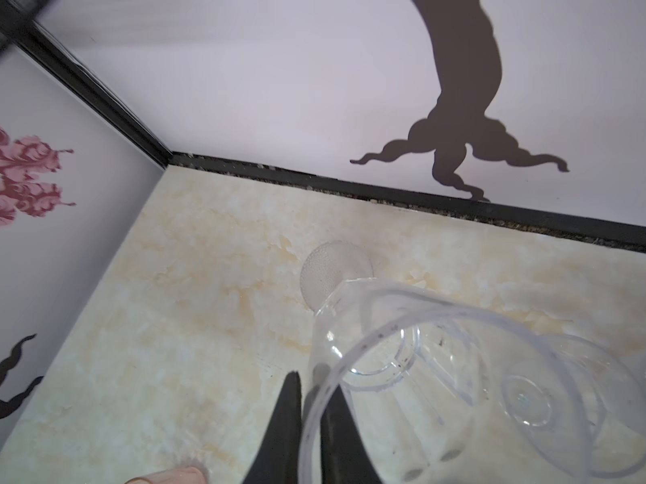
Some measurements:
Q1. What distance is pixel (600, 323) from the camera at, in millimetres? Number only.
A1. 292

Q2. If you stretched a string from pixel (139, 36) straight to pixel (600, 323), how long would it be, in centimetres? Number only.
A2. 62.2

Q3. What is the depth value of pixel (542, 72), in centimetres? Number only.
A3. 23.9

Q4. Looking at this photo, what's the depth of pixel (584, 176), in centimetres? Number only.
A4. 31.0

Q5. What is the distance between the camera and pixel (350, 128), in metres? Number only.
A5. 0.366

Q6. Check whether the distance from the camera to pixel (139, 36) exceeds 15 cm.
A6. yes

